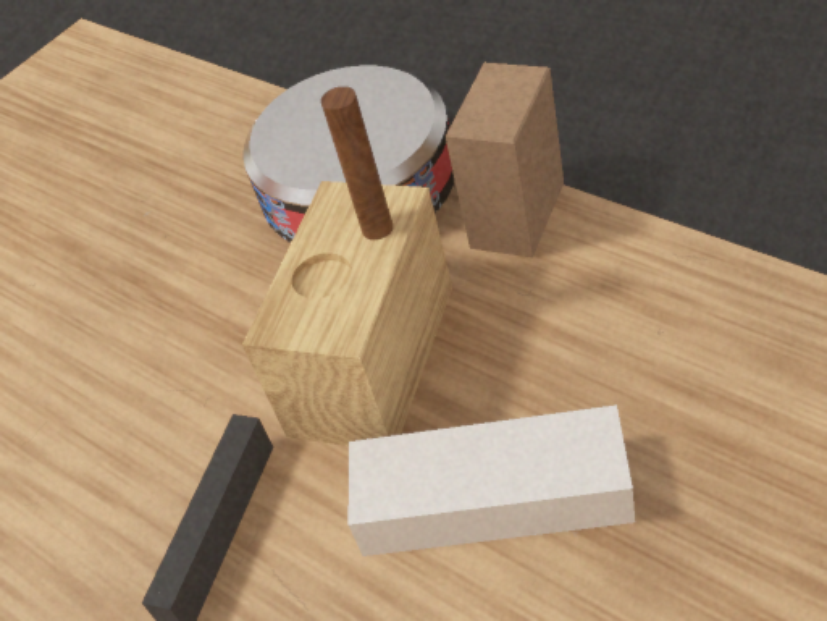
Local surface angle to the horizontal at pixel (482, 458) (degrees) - 0°
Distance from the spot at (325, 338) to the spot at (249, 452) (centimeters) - 5 centimetres
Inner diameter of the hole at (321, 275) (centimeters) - 2 centimetres
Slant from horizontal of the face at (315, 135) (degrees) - 0°
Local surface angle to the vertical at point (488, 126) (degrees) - 90°
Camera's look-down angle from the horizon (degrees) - 47°
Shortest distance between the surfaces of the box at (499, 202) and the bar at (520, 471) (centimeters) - 9 centimetres
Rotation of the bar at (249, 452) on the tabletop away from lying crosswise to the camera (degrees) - 73°
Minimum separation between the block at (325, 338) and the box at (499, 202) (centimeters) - 2 centimetres
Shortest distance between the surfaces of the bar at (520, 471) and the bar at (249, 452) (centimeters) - 4 centimetres
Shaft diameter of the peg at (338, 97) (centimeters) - 1 centimetre
